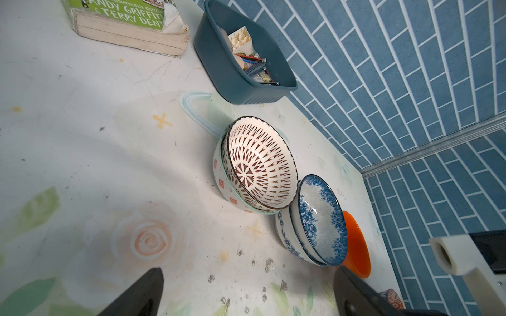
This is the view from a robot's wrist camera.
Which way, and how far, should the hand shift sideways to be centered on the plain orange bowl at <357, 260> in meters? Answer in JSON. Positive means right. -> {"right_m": 0.202}
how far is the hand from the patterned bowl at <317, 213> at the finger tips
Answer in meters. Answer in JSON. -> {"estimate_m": 0.247}
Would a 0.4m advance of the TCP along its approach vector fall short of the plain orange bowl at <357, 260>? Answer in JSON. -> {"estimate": false}
